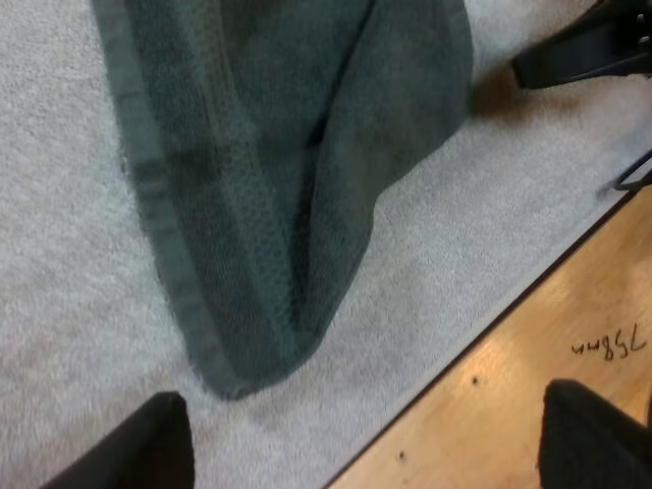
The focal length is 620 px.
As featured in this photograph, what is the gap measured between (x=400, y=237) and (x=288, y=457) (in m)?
0.15

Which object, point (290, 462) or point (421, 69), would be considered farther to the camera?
point (421, 69)

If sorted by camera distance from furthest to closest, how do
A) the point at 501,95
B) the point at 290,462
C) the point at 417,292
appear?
the point at 501,95 > the point at 417,292 > the point at 290,462

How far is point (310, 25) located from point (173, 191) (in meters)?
0.14

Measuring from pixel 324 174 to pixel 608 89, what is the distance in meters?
0.26

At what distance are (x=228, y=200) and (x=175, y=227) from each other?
3.4cm

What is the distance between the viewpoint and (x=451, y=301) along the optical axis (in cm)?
40.0

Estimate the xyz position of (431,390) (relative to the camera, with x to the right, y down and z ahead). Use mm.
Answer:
(56, 83, 381)

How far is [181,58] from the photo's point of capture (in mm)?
360

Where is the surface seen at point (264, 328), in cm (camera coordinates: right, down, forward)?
(-4.3, 4.1, 34.8)

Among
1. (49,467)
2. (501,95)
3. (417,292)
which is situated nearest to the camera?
(49,467)

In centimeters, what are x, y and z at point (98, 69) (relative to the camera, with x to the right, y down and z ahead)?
(-13.2, -10.2, 34.1)

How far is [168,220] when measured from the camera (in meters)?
0.34

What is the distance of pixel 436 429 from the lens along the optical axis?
377mm

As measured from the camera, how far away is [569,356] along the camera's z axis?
424 mm

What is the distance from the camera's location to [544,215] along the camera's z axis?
441 millimetres

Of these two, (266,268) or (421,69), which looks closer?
(266,268)

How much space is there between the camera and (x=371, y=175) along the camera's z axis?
15.11 inches

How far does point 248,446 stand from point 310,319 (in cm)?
7.6

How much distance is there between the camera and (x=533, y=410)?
1.329ft

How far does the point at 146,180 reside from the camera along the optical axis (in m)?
0.34

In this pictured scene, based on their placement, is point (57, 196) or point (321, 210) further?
point (321, 210)

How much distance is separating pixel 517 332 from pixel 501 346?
0.052ft
